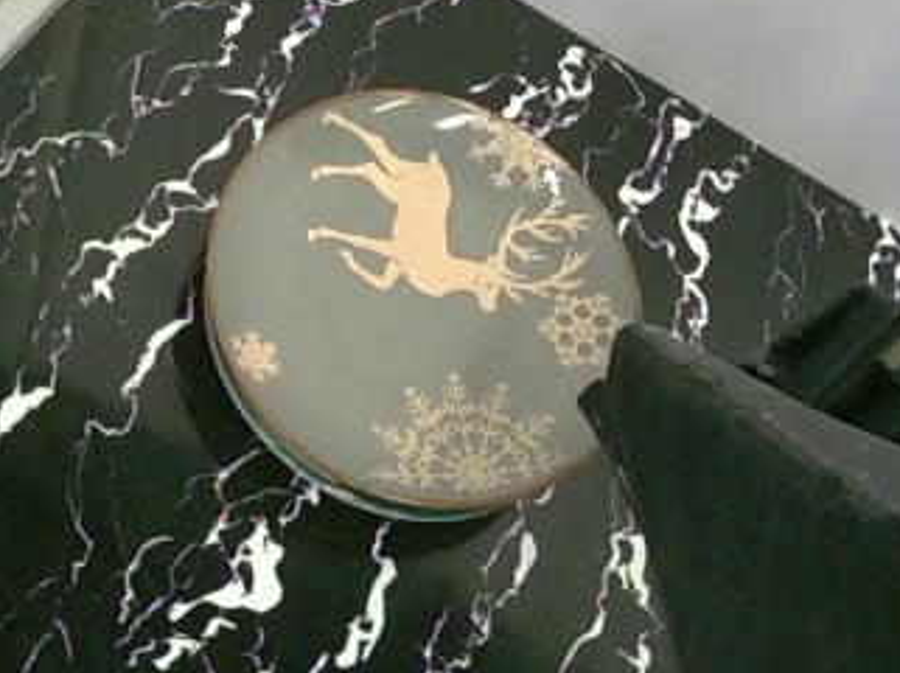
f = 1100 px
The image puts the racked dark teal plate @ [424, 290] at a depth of 0.531 m.
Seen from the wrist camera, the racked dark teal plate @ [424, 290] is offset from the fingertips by 0.055 m to the right.
